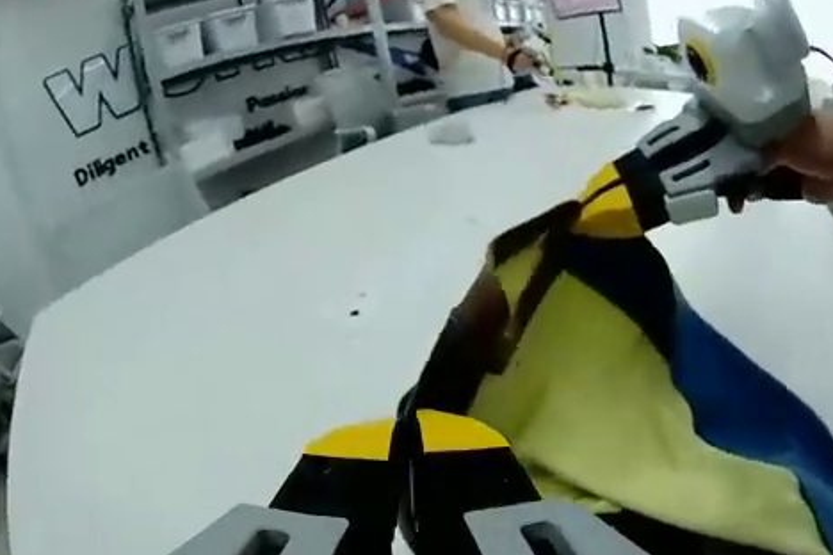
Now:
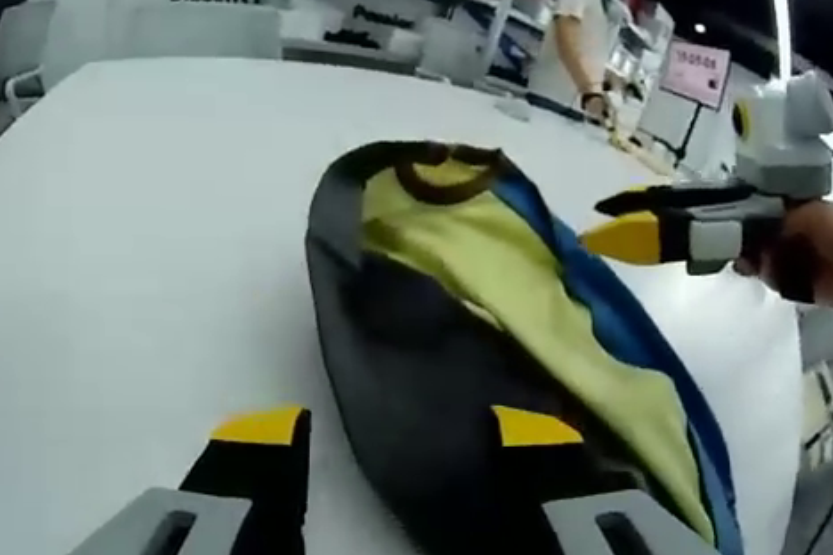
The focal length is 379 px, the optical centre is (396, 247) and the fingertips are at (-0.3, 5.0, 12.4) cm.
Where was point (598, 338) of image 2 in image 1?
[702, 434]
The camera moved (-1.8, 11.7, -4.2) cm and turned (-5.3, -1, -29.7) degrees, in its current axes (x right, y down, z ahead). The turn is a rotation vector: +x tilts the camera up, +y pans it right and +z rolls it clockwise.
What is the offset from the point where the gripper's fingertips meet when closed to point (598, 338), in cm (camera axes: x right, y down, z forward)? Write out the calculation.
Same point in image 1: (702, 434)
Lens distortion: too large to triangulate
Depth ≈ 22.5 cm
Right of the camera ≈ 13.7 cm
Down from the camera ≈ 6.2 cm
From the fingertips = (right, down, depth) - fingertips = (13.7, 6.2, 22.5) - (-0.3, 5.0, 12.4) = (14.0, 1.2, 10.1) cm
Would the fingertips close on that exact spot? no
